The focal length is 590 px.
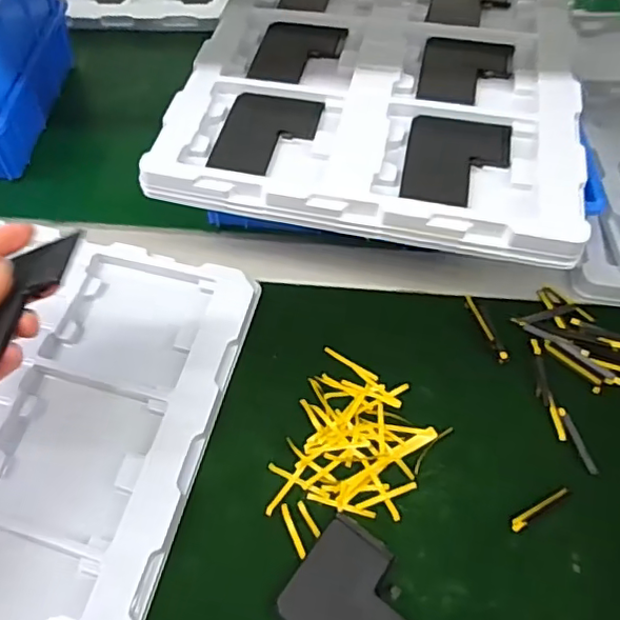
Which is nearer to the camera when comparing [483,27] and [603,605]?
[603,605]

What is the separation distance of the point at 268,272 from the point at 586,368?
0.722 ft

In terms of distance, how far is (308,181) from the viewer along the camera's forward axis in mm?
387

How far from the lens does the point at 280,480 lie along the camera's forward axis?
35.7 cm

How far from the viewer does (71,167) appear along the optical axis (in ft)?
2.02

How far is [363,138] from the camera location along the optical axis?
409mm

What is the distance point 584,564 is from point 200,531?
8.22 inches

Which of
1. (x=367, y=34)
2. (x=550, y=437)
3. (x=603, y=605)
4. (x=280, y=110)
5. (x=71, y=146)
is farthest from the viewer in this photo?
(x=71, y=146)

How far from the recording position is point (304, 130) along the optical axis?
16.52 inches

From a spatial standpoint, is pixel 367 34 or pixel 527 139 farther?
pixel 367 34

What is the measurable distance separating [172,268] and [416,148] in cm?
19.2

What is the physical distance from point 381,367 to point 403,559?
0.389 feet

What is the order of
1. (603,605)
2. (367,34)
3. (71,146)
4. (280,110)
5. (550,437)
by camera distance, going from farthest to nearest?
(71,146) > (367,34) > (280,110) > (550,437) > (603,605)

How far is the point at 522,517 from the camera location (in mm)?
356

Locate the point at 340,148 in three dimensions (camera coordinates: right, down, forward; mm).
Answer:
(17, -110, 404)

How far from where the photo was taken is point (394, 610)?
1.050ft

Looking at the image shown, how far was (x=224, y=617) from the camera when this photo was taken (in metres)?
0.31

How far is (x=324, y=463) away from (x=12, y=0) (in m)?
0.44

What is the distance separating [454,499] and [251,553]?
0.12 m

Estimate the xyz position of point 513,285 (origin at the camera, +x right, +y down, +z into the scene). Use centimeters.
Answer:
(14.0, -1.9, 45.0)

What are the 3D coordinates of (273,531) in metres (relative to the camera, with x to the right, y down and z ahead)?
(-0.024, 0.125, 0.340)

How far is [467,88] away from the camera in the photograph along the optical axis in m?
0.45
